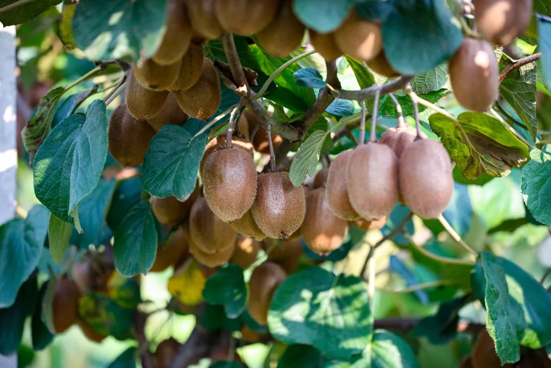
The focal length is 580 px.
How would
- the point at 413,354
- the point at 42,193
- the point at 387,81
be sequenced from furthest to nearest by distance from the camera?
the point at 413,354 > the point at 387,81 > the point at 42,193

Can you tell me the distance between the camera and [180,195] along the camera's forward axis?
0.62 meters

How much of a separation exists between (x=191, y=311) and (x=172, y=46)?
93 cm

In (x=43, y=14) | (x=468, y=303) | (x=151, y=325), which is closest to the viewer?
(x=468, y=303)

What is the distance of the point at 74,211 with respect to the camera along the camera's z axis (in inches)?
25.4

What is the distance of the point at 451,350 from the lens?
4.73ft

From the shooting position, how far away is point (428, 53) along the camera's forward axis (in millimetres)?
480

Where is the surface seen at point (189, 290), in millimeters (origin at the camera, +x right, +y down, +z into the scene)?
(-178, 219, 1186)

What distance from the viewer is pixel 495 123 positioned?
2.07 feet

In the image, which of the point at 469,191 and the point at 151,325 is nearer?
the point at 469,191

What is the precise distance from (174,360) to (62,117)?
66 cm

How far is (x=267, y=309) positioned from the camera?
3.38 ft

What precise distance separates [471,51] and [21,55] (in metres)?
1.73

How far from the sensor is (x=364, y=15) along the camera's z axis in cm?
48

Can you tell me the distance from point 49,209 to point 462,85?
471 mm

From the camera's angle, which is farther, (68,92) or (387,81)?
(68,92)

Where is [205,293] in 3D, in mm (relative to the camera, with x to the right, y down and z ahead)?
(-130, 202, 1065)

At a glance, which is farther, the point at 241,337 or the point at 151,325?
the point at 151,325

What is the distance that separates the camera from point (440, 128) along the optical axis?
703 mm

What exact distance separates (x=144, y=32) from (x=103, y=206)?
614 millimetres

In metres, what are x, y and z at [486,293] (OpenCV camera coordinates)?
(0.29, 0.15, 0.80)

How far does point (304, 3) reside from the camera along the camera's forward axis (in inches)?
17.9

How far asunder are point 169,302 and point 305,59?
68 centimetres
